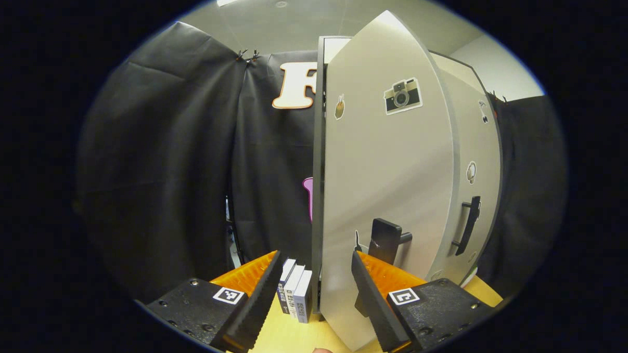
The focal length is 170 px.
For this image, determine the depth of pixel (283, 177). Around 0.715 m
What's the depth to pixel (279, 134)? Around 0.697 m
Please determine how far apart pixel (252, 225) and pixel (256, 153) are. Around 0.386 m
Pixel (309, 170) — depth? Around 0.700 m
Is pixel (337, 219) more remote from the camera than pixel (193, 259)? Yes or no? No
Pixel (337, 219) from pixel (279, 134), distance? Around 0.542 m
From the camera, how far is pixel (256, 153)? Around 0.713 m
